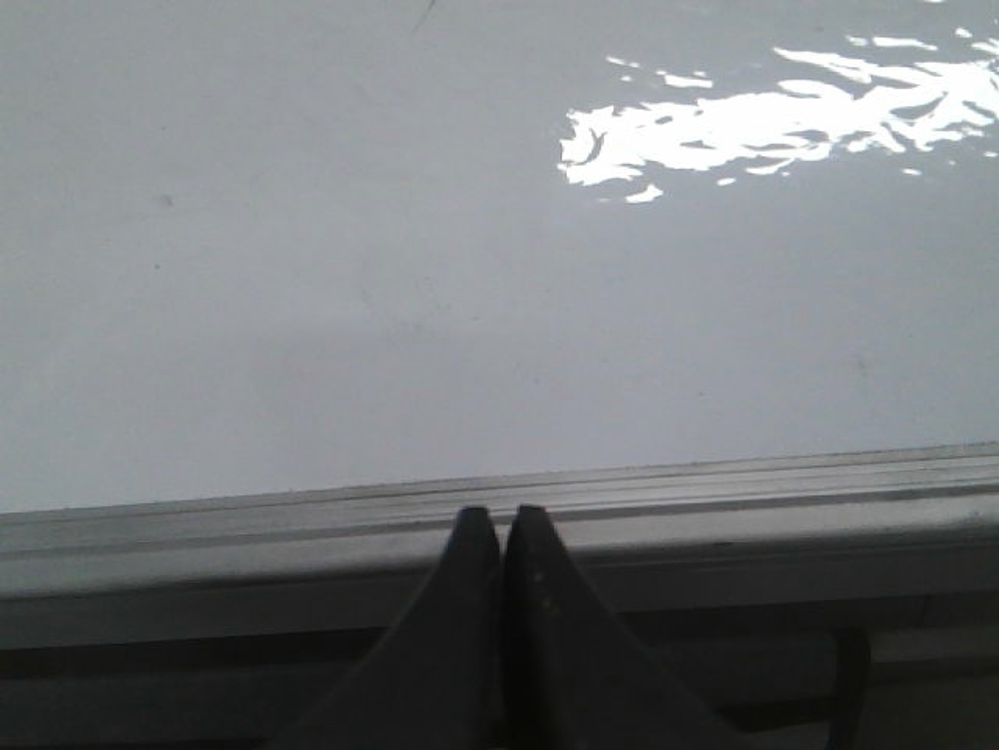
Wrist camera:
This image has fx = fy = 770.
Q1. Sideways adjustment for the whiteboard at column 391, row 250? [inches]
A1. Left by 1.0 inches.

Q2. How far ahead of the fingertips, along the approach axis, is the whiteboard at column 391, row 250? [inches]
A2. 3.9 inches.

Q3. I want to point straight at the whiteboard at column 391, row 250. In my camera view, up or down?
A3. Up.

